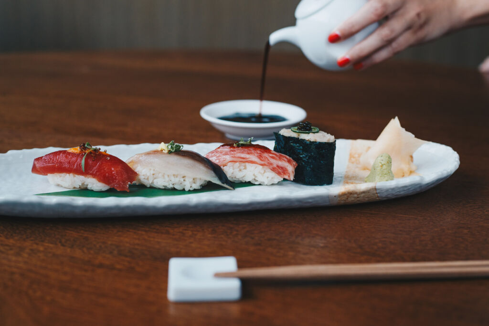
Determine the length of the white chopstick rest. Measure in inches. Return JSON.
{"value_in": 1.4}
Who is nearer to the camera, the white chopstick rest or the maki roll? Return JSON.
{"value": "white chopstick rest"}
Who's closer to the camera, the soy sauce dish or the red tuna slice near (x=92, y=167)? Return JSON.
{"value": "red tuna slice"}
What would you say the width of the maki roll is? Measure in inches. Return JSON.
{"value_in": 1.6}
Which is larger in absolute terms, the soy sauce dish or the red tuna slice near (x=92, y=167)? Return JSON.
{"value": "soy sauce dish"}
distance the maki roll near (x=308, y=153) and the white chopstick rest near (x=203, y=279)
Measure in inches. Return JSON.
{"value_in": 6.4}
